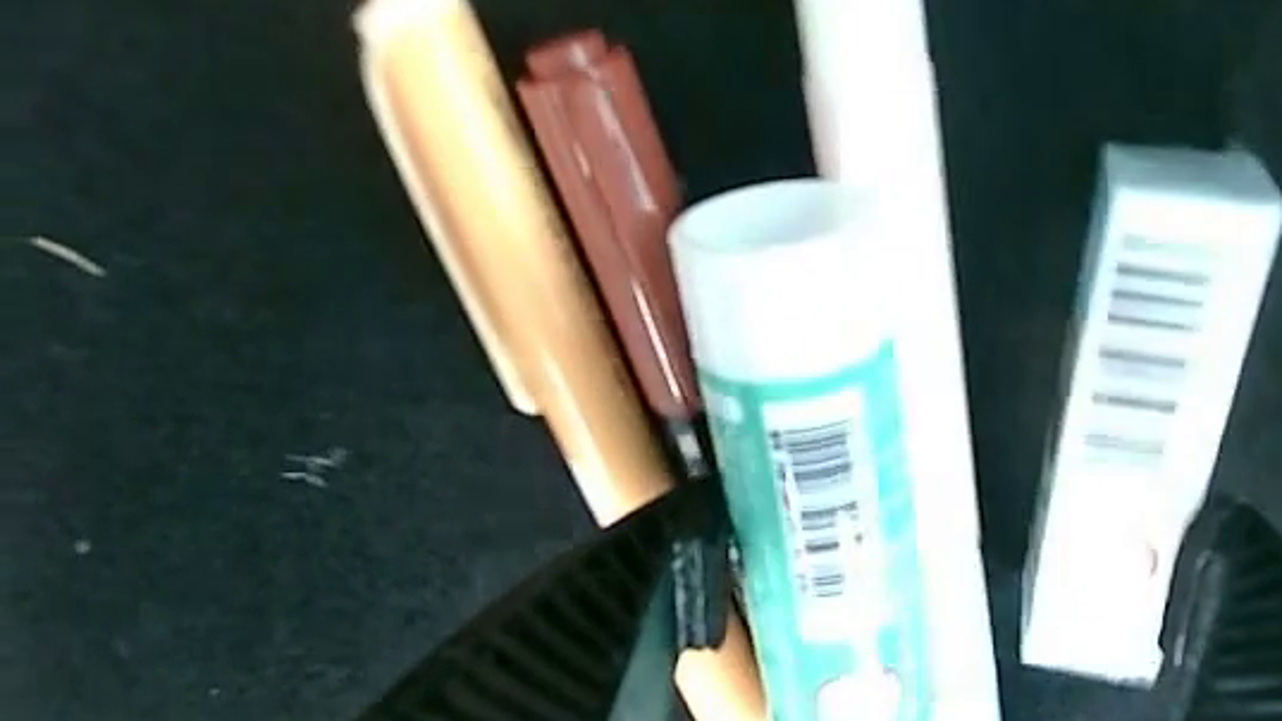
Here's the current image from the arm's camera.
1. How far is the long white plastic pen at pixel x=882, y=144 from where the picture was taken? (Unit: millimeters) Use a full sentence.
Measured from the camera, the long white plastic pen at pixel x=882, y=144 is 110 millimeters away.
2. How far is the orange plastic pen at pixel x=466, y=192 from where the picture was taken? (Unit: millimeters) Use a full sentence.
Measured from the camera, the orange plastic pen at pixel x=466, y=192 is 117 millimeters away.
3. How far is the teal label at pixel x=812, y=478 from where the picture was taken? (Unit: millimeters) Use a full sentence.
Measured from the camera, the teal label at pixel x=812, y=478 is 111 millimeters away.
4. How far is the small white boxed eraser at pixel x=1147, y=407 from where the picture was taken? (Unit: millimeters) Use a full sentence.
Measured from the camera, the small white boxed eraser at pixel x=1147, y=407 is 117 millimeters away.
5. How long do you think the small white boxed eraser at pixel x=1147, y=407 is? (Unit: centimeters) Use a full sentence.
The longest measurement of the small white boxed eraser at pixel x=1147, y=407 is around 6.6 centimeters.
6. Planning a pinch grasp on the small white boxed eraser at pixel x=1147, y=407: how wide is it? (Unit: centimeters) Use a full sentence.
The small white boxed eraser at pixel x=1147, y=407 has a width of 1.7 centimeters.
